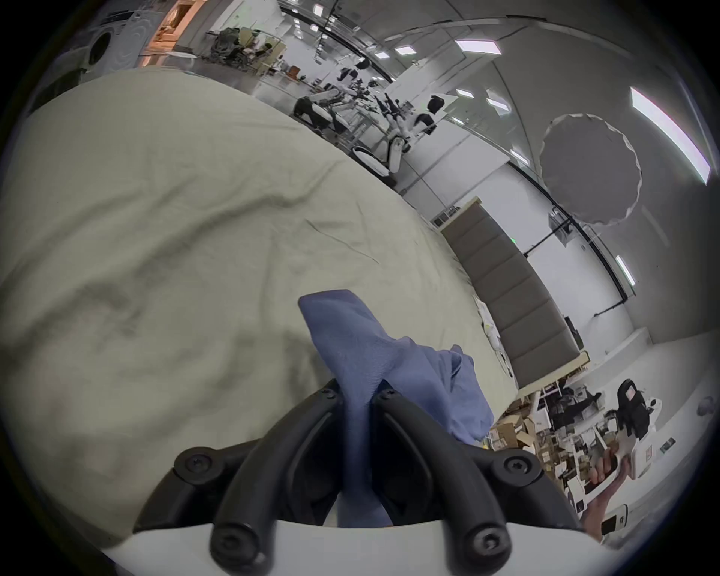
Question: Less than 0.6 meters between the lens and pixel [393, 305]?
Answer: yes

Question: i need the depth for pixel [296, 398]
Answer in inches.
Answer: In this image, the depth of pixel [296, 398] is roughly 6 inches.

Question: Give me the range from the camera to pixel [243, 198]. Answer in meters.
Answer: Along the camera's viewing axis, pixel [243, 198] is 0.24 meters out.

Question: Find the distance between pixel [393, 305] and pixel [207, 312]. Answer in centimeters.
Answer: The real-world distance between pixel [393, 305] and pixel [207, 312] is approximately 28 centimeters.

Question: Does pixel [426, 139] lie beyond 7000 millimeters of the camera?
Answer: no

